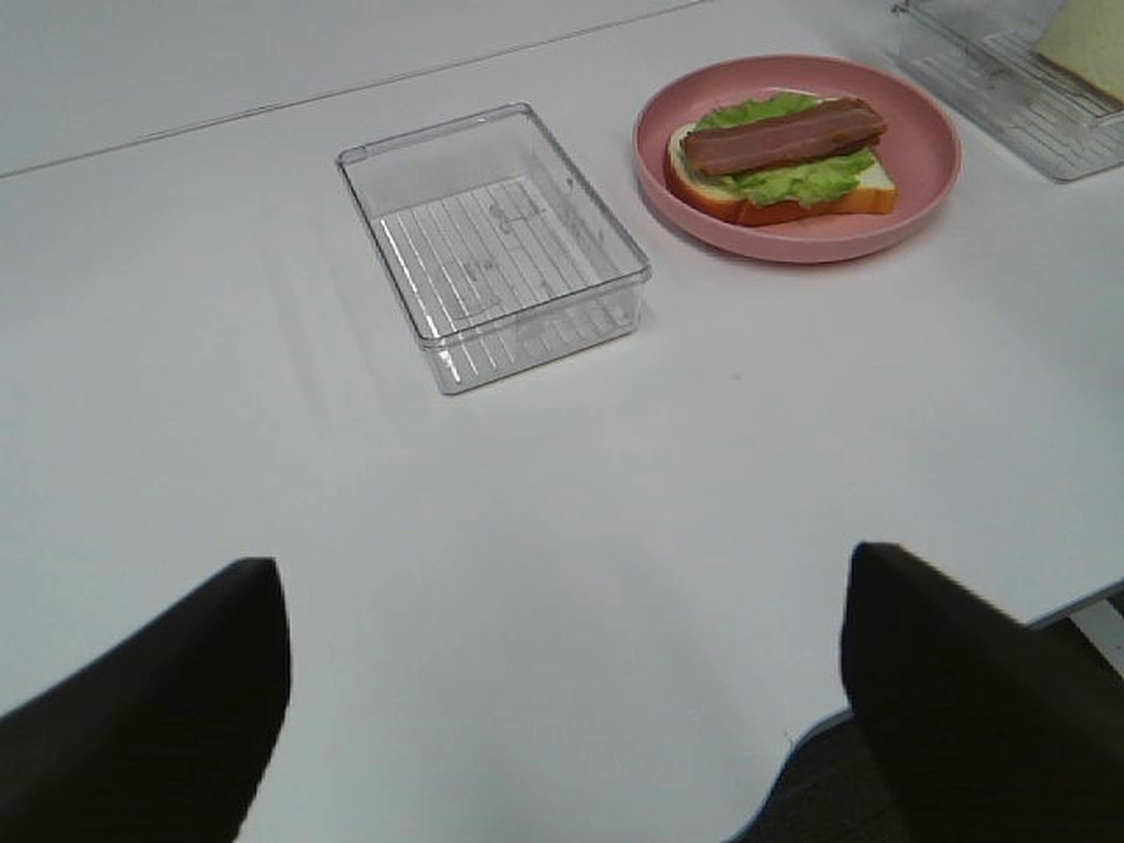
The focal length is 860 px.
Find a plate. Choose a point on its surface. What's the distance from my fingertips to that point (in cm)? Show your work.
Where the fingertips would meet: pixel (558, 611), depth ≈ 12.1 cm
Plate: pixel (919, 150), depth ≈ 58.1 cm
Ahead = object depth - fingertip depth = 58.1 - 12.1 = 46.0 cm
Right of the fingertips ≈ 24.0 cm
Down from the fingertips ≈ -18.7 cm
Total distance = sqrt(ahead^2 + right^2 + down^2) = sqrt(46.0^2 + 24.0^2 + (-18.7)^2) = 55.2 cm
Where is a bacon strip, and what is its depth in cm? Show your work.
Location: (836, 127)
Edges: (687, 158), (881, 118)
Size in pixels = sqrt((881 - 687)^2 + (158 - 118)^2) = 198 px
Physical size ≈ 13.2 cm
Distance from the camera = focal length * physical size / size in pixels = 860 * 13.2 / 198 = 57.3 cm
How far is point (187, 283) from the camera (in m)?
0.547
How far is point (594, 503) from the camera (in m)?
0.425
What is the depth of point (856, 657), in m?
0.117
